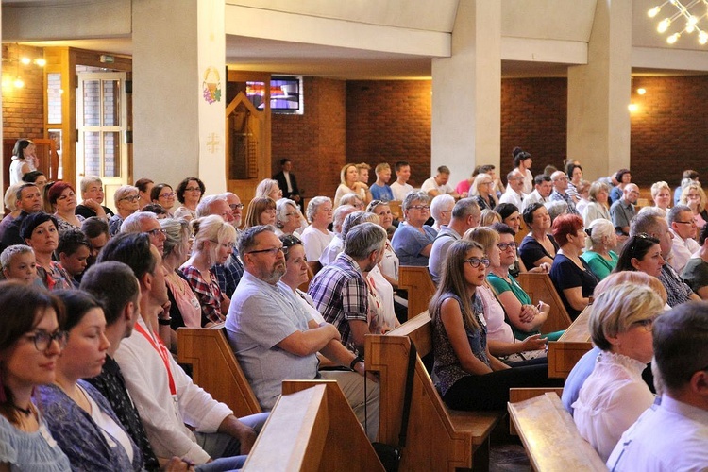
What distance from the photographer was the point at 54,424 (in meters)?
2.46

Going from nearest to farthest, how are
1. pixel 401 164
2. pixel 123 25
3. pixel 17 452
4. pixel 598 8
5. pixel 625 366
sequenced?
pixel 17 452, pixel 625 366, pixel 123 25, pixel 401 164, pixel 598 8

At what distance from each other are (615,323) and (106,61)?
10.9 metres

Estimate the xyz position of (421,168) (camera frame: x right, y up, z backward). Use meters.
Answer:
(1.40, 1.40, -20.73)

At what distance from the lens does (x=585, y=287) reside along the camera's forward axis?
6.57 meters

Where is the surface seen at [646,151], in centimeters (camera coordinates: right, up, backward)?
(596, 172, -2047)

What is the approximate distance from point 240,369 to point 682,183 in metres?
10.4

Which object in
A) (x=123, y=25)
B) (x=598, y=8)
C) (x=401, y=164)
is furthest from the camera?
(x=598, y=8)

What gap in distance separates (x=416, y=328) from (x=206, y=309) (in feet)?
4.33

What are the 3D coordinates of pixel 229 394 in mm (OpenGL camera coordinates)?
(-513, -653, -4141)

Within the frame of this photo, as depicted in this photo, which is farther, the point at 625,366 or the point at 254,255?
the point at 254,255

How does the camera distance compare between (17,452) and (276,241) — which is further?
(276,241)

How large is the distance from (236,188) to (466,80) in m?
3.96

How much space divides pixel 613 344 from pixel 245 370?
1.71 m

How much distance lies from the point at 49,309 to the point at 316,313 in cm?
262

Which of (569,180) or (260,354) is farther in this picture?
(569,180)

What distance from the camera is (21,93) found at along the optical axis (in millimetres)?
12703

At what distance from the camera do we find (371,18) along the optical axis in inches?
527

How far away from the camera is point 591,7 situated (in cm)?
1659

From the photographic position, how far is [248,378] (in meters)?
4.25

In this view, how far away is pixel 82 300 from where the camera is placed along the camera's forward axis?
2.54m

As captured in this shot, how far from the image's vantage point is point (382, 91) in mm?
20453

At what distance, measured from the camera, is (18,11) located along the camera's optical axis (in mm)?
11008
